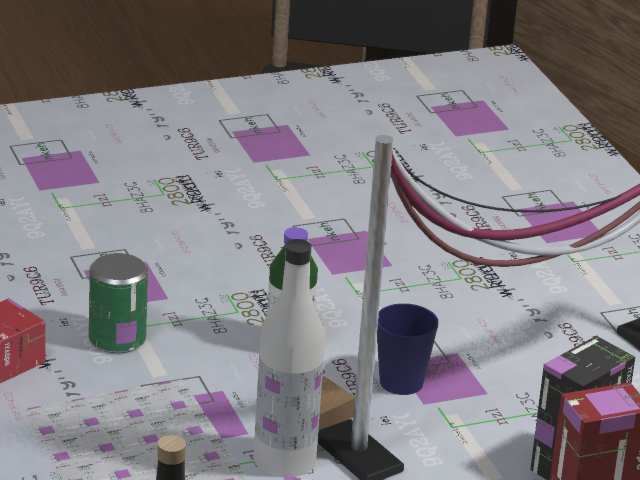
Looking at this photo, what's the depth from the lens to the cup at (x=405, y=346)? 3.14 metres.
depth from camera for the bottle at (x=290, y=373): 2.95 metres.
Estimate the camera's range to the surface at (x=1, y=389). 3.15 metres.
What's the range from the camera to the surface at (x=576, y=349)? 3.02 metres.
